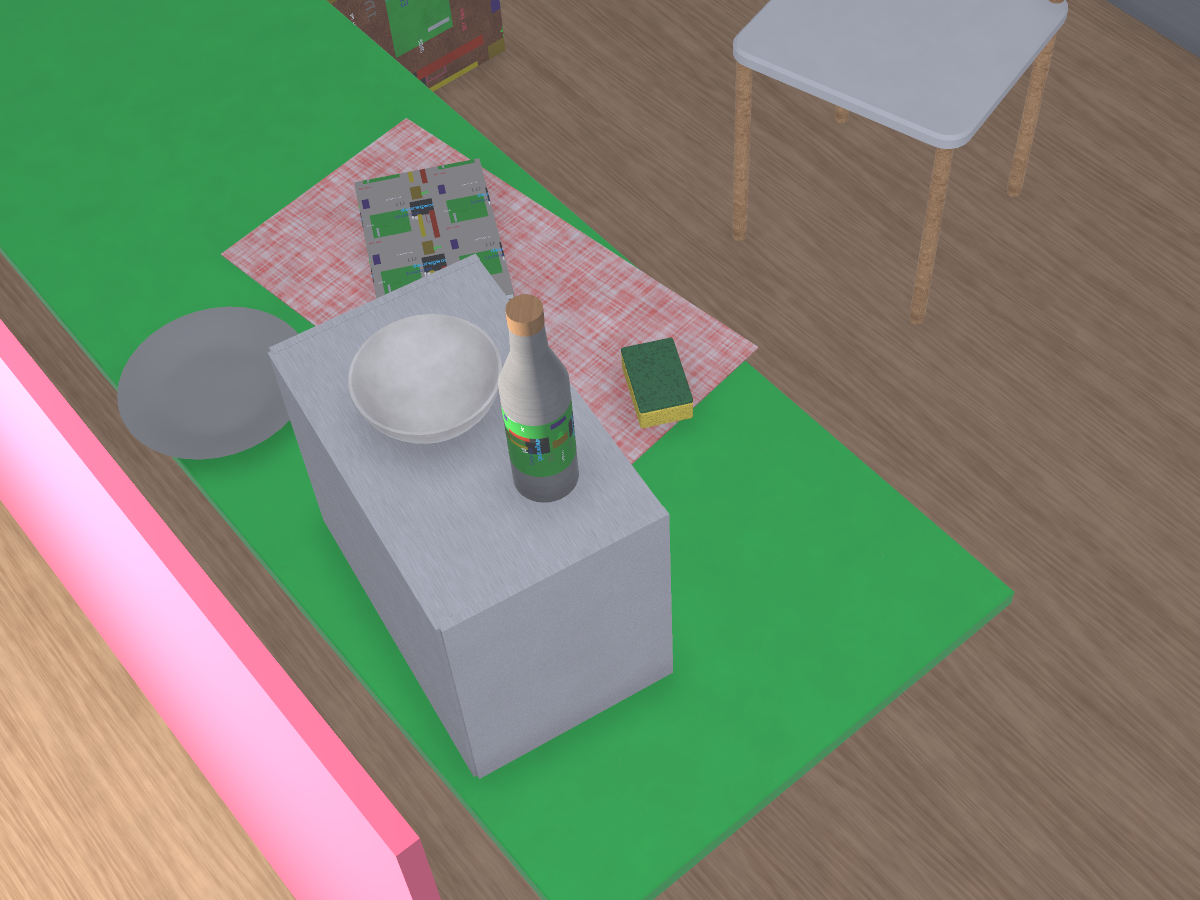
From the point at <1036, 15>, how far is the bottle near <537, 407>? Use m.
1.75
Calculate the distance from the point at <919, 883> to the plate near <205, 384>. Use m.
1.23
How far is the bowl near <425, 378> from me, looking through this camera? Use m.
1.56
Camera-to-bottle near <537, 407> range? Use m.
1.36
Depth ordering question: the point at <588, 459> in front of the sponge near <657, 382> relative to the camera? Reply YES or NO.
YES
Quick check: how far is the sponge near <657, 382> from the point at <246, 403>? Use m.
0.48
